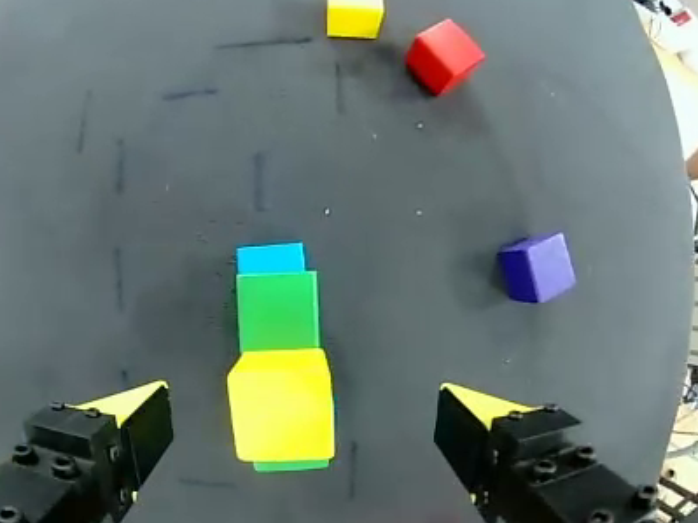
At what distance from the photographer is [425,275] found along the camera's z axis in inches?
7.81

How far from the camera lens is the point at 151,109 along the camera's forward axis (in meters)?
0.182

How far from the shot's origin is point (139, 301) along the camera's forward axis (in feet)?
0.589

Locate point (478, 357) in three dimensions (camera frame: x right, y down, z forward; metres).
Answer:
(0.076, 0.056, 0.201)

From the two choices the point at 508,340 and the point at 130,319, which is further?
the point at 508,340

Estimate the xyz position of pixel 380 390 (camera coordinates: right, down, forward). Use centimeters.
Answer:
(1.8, 7.1, 19.4)

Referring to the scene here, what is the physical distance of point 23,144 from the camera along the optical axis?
6.66 inches

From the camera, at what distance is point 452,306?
0.200 metres

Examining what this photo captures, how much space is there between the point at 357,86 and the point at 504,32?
128 millimetres

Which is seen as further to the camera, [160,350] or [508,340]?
[508,340]

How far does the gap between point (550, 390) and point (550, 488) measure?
185mm

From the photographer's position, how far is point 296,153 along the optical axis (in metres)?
0.192

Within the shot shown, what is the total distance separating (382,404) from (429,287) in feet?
0.228

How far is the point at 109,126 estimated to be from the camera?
0.179 m

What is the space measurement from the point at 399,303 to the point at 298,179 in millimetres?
86

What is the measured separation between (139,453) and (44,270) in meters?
0.174

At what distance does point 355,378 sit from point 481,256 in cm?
9.8

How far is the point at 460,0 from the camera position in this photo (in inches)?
8.22

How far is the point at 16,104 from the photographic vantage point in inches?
6.61

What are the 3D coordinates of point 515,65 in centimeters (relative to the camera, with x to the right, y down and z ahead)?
(12.0, -13.3, 21.1)
